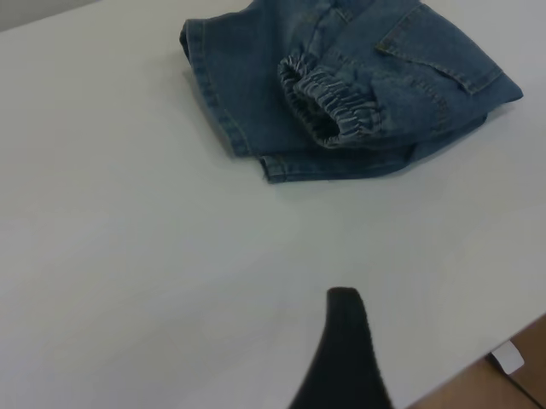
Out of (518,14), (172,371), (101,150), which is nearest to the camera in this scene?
(172,371)

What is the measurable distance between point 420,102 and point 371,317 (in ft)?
0.668

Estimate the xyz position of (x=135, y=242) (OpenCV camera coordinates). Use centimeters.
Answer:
(-13.0, 2.9, 47.5)

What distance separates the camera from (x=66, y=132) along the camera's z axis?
0.541m

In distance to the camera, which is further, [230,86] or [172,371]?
[230,86]

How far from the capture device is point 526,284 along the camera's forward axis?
46.9 centimetres

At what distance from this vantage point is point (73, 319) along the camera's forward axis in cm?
43.4

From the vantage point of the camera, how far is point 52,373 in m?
0.410

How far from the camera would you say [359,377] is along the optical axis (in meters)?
0.088

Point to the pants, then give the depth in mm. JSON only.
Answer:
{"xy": [358, 86], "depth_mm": 488}

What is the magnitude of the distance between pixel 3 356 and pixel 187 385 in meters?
0.147

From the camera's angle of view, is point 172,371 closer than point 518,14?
Yes

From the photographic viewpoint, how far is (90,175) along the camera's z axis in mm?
512

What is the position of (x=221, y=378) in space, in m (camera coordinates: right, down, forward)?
(-0.045, 0.132, 0.412)

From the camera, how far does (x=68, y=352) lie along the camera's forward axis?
1.377ft

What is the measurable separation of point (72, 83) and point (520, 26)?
54.7cm

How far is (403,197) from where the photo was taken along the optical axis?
514 millimetres

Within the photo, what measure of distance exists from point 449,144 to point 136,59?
36.2 cm
